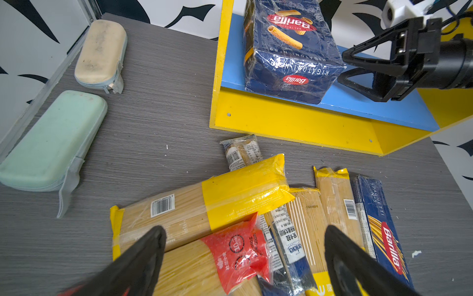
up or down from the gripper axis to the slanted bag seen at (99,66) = up
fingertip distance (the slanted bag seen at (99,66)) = 43.5 centimeters
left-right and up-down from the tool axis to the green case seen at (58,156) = 28.5 centimeters to the left; 4.7 centimeters down
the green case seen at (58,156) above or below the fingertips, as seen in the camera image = above
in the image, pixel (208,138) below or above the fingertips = above
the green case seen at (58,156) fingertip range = 33.1 centimeters
